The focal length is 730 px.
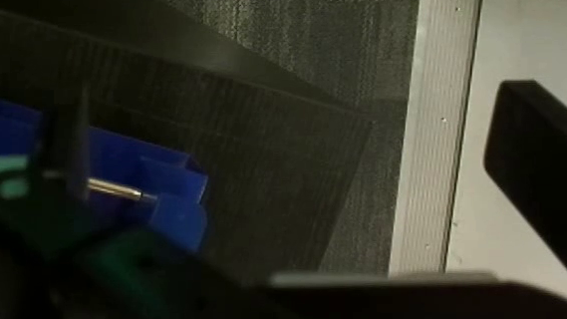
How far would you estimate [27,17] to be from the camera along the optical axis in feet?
1.104

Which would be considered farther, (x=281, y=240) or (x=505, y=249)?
(x=505, y=249)

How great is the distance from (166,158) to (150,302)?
30.1cm

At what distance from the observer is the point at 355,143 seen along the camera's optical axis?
429mm

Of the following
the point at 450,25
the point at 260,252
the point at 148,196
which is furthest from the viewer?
the point at 450,25

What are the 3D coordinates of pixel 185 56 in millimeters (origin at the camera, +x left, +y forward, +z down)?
(54, 398, -57)

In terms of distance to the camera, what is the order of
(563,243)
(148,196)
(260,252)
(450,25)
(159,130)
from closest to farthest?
(563,243), (148,196), (159,130), (260,252), (450,25)

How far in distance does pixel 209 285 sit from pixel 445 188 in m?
1.656

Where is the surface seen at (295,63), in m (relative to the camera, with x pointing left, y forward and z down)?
(-0.023, 1.458, -0.192)

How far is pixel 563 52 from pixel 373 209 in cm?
49.8

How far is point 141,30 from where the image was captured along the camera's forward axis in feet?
1.405

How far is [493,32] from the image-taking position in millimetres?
1559

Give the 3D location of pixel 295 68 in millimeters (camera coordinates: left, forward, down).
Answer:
(-23, 1463, -183)

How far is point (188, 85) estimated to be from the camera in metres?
0.379

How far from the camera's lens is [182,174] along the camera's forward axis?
35.8cm

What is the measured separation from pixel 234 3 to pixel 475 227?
28.58 inches

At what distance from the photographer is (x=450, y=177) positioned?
1.702 meters

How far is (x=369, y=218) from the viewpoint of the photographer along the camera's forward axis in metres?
1.647

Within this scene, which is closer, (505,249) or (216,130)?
(216,130)

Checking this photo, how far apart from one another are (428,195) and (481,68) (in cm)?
30.3

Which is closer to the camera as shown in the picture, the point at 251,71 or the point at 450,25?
the point at 251,71

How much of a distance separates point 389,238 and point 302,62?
1.568ft

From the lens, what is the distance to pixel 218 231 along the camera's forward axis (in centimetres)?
41.7
